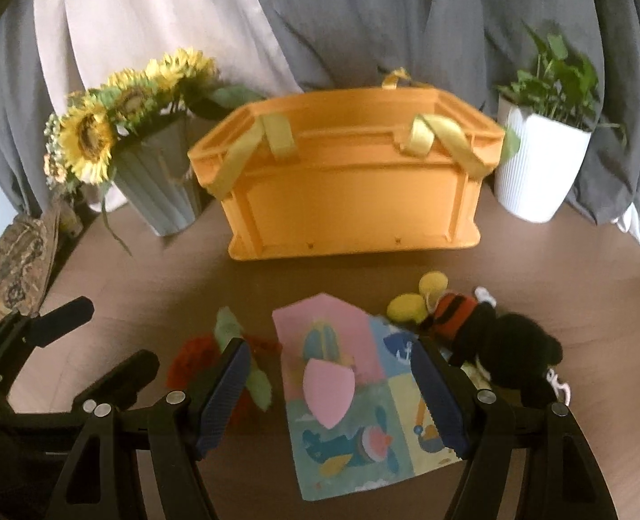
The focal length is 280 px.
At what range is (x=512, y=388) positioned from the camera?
148 mm

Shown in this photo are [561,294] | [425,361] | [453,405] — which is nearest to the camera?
[453,405]

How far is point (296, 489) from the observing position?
147 mm

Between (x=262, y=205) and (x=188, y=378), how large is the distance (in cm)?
17.5

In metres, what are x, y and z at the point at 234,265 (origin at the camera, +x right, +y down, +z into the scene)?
(-0.102, 0.007, 0.320)

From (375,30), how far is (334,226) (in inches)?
12.04

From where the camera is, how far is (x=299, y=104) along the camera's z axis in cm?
33.8

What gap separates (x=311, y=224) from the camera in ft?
0.94

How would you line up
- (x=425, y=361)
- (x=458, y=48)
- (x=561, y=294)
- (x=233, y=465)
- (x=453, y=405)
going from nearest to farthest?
(x=453, y=405) < (x=425, y=361) < (x=233, y=465) < (x=561, y=294) < (x=458, y=48)

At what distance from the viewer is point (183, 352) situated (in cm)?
18.1

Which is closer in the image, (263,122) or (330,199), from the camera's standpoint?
(263,122)

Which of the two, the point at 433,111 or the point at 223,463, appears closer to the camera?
the point at 223,463

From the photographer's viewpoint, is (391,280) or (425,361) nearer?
(425,361)

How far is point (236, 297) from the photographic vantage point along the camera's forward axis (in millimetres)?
285

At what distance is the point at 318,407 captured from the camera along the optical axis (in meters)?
0.18

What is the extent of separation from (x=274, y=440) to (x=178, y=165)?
347 millimetres

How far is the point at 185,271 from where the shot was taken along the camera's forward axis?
0.33 metres

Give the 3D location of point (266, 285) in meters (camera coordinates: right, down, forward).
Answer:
(-0.057, 0.027, 0.291)

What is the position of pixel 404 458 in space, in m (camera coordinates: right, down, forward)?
(0.059, 0.142, 0.154)

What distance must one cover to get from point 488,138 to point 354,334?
0.20 meters

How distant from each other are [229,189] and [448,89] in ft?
1.11

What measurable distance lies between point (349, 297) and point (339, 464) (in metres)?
0.15

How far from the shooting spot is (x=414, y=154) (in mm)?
204
